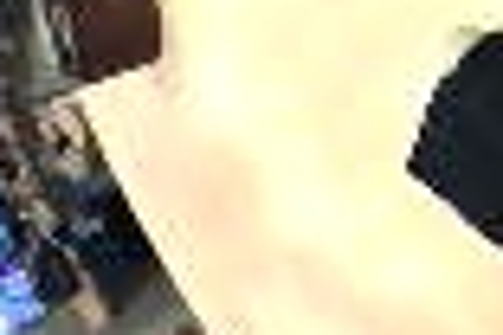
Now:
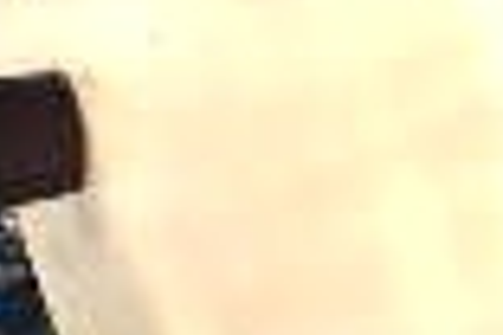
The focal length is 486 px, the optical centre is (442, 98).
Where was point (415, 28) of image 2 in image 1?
out of view
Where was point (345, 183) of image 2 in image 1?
out of view
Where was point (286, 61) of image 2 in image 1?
out of view
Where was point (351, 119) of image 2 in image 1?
out of view
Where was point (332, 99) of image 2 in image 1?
out of view
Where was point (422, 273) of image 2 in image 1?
out of view
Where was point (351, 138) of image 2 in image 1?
out of view
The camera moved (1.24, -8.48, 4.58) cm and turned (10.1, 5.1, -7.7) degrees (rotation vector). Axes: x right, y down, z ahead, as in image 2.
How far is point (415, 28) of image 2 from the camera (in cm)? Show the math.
Match in image 1: out of view, so can't triangulate
Depth by eye ≈ 18.3 cm
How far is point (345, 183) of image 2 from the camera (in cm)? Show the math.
Match in image 1: out of view, so can't triangulate
Depth by eye ≈ 21.0 cm
